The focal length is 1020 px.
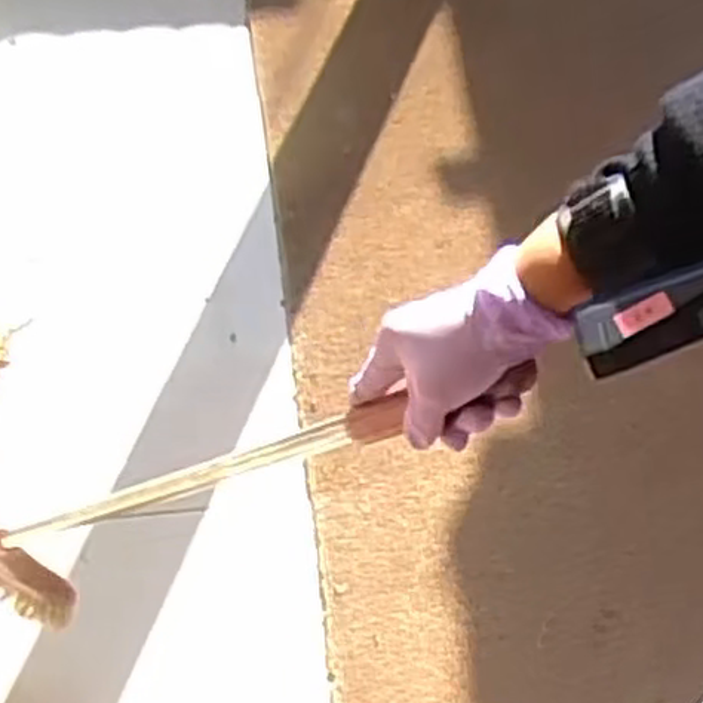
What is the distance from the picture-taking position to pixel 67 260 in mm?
1741

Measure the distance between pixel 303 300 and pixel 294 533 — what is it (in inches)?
15.60

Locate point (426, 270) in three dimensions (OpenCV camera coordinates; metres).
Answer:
(0.120, -0.128, 1.660)

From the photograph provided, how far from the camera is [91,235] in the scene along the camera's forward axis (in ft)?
5.826

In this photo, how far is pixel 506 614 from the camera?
133.9cm

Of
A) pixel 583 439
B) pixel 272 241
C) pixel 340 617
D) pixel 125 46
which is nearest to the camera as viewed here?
pixel 340 617

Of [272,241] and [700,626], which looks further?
[272,241]

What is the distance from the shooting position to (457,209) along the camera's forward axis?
5.637 ft

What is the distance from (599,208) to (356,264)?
1.177 metres

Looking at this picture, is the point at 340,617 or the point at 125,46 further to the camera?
the point at 125,46

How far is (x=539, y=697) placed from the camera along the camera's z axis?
1.277 metres

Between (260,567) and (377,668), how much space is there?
0.690 ft

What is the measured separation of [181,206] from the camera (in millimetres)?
1818

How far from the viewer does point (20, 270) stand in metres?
1.693

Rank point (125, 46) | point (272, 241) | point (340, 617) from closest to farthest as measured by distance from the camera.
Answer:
1. point (340, 617)
2. point (272, 241)
3. point (125, 46)

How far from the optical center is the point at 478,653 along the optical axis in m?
1.304

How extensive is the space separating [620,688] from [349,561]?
39.3 cm

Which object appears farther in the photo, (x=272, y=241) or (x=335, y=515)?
(x=272, y=241)

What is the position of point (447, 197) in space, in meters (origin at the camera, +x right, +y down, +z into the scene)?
(0.159, -0.252, 1.727)

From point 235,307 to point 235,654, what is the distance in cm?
55.9

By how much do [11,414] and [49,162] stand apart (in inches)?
19.62

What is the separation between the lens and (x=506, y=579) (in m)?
1.369

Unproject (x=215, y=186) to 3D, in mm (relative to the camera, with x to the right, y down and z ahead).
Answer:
(-240, -290, 1851)
